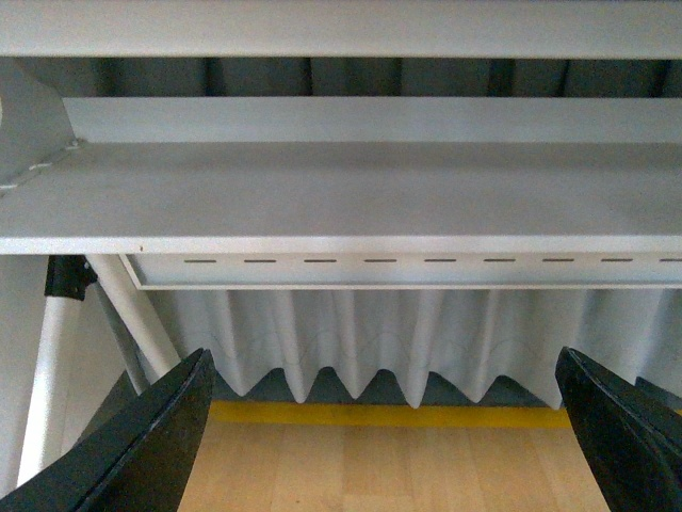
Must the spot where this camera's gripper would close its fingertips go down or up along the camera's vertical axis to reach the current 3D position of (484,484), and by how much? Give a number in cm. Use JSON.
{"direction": "down", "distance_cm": 34.0}

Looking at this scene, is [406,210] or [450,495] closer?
[406,210]

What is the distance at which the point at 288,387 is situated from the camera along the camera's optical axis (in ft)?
2.772

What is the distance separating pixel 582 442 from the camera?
0.089m

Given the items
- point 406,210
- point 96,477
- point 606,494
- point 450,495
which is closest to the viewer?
point 96,477

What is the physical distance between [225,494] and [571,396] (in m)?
0.721

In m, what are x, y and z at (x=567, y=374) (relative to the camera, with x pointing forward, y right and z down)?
(0.094, 0.051, 0.025)

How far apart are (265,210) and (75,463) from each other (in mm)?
376

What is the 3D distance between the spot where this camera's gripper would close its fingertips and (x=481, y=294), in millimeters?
688

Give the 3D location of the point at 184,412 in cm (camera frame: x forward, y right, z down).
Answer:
(8.4, -3.1, 3.0)

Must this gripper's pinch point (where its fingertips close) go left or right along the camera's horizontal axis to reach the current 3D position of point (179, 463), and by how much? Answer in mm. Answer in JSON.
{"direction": "left", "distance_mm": 41}

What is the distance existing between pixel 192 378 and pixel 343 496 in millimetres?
686

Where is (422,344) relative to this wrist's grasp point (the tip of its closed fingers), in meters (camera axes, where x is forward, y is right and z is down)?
(0.613, 0.129, 0.116)

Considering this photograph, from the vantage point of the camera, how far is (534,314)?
74.0 centimetres

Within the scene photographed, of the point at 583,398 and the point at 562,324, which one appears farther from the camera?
the point at 562,324

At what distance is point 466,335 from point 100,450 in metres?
0.761

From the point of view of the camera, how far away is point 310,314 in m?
0.763

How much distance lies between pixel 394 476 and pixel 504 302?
35.4 cm

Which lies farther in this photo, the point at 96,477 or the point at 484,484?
the point at 484,484

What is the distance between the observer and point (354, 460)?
0.726m

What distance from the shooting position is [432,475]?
2.299 ft

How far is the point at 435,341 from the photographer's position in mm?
790

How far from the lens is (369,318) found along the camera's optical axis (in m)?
0.748

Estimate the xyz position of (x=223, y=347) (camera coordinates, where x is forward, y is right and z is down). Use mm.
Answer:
(773, -213, 155)

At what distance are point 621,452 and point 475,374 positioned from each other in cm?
75.5

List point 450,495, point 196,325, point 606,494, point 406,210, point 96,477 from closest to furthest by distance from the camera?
point 96,477 < point 606,494 < point 406,210 < point 450,495 < point 196,325

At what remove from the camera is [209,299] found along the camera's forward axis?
728 millimetres
